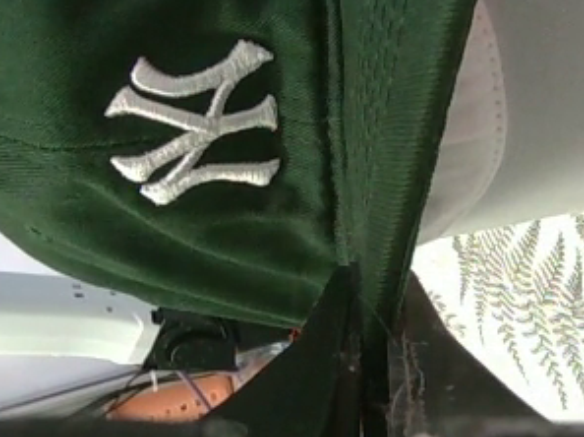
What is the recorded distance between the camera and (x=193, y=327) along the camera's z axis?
2.306 ft

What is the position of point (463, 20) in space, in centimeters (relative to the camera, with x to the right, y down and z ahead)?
(2.2, -2.5, 9.5)

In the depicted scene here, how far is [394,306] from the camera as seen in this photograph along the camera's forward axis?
111 mm

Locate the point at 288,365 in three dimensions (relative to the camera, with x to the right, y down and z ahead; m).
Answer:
(0.000, 0.018, 0.095)

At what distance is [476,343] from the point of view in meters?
0.442

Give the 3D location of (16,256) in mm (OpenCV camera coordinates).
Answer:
(-326, 44, 967)

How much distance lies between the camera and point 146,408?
1.061 m

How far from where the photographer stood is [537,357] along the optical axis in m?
0.386

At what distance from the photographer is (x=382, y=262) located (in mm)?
113

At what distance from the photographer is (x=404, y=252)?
11.0cm

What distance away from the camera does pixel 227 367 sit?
0.727 m

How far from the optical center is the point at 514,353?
406 millimetres
